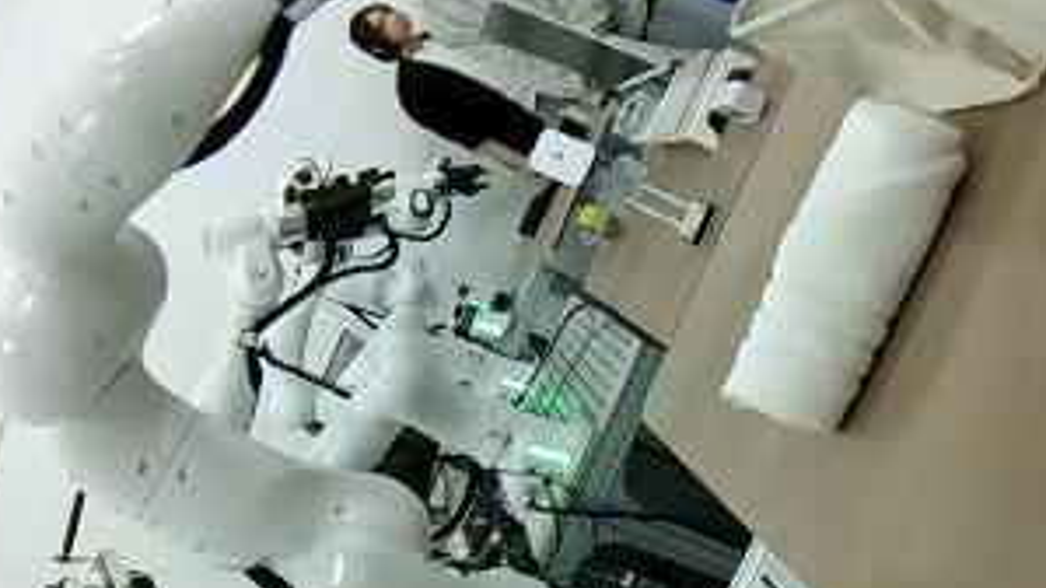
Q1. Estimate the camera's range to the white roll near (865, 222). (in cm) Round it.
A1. 73

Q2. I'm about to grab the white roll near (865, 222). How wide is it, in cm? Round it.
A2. 8

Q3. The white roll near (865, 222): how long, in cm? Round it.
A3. 20

